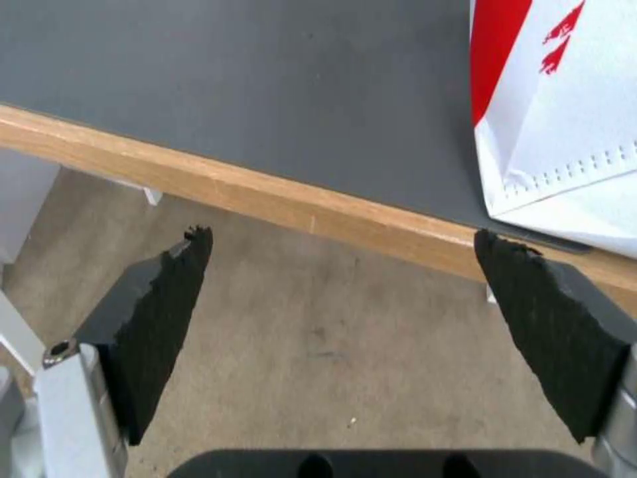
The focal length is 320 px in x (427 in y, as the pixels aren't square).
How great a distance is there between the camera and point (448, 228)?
7.88 inches

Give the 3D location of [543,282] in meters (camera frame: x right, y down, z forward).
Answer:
(0.064, 0.008, 0.093)

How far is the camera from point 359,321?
1015 mm

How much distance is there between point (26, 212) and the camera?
1.105 meters

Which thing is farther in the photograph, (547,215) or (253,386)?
(253,386)

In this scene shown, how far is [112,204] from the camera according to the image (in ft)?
3.885

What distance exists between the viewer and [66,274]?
102.7 centimetres

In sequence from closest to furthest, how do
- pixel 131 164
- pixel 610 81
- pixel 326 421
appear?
pixel 610 81
pixel 131 164
pixel 326 421

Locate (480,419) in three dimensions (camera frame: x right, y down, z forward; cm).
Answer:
(43.3, 35.8, 87.5)

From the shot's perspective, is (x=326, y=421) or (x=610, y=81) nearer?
(x=610, y=81)

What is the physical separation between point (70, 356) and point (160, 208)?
1249mm

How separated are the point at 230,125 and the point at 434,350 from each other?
893 millimetres

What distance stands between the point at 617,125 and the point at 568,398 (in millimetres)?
121

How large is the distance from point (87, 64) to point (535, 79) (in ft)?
1.129

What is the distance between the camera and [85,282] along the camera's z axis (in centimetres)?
101.6

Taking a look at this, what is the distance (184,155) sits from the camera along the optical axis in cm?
22.5

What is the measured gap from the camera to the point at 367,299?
1.057 m

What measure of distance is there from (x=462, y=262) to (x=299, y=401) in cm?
75.4

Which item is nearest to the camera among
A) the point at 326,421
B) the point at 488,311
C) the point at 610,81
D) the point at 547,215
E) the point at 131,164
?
the point at 610,81

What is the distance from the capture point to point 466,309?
41.27 inches

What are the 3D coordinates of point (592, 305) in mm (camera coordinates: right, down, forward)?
(69, 12, 81)

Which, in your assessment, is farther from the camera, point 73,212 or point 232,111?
point 73,212

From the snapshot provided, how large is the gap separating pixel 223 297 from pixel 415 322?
60.9 centimetres
